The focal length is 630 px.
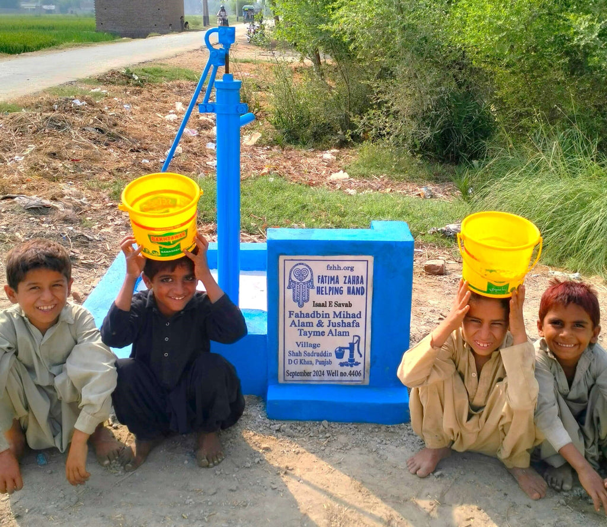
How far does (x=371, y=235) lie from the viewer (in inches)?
112

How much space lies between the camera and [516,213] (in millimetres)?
5629

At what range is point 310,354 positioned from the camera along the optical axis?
2971 mm

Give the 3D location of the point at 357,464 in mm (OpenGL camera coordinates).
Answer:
(227, -848, -2662)

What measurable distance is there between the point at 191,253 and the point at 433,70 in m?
6.37

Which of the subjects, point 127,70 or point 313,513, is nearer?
point 313,513

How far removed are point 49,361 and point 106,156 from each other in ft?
19.2

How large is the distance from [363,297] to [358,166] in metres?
5.64

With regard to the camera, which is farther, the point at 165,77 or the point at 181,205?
the point at 165,77

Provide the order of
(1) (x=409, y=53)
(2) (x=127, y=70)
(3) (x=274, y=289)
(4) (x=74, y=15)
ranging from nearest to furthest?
(3) (x=274, y=289) < (1) (x=409, y=53) < (2) (x=127, y=70) < (4) (x=74, y=15)

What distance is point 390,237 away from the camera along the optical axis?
2.83m

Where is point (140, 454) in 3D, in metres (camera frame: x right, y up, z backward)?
(-0.68, -0.80, -2.63)

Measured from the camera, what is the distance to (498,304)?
2375mm

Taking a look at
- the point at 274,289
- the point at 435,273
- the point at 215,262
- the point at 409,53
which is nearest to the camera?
the point at 274,289

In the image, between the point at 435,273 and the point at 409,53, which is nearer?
the point at 435,273

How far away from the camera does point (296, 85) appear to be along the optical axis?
10.7 meters

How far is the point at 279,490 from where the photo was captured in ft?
8.21

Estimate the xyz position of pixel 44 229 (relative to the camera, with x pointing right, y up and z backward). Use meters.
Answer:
(-2.15, 0.28, -5.25)

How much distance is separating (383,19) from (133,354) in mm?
6503

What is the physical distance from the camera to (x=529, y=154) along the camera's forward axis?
6.67 metres

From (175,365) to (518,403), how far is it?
138 cm

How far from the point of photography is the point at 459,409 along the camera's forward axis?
2.55 metres

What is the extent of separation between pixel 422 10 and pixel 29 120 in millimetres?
5397
